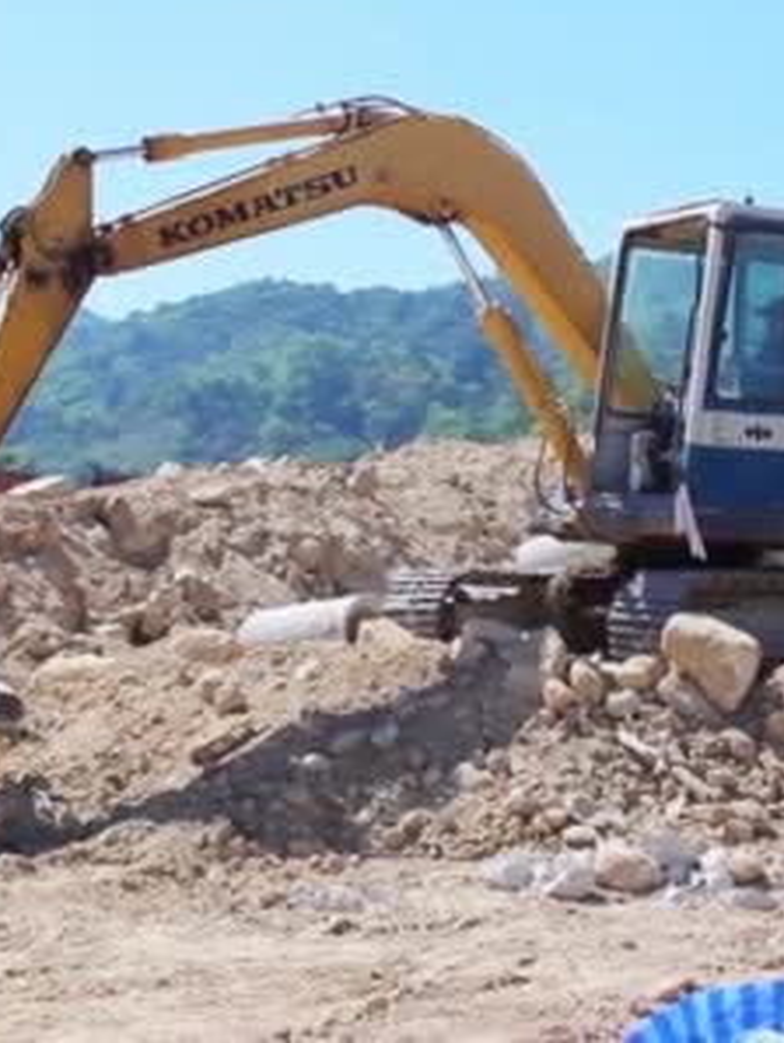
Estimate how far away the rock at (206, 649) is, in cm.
1203.9
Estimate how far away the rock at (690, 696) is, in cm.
1056.2
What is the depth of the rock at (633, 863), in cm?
904.7
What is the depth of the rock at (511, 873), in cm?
917.2
